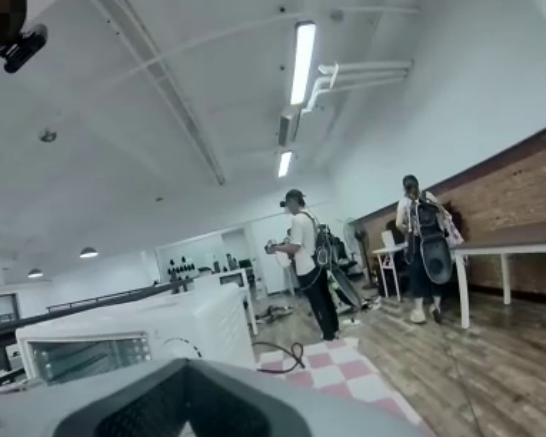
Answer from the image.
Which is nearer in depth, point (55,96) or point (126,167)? point (55,96)
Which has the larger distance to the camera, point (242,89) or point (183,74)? point (242,89)
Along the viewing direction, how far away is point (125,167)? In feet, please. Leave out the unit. 12.1
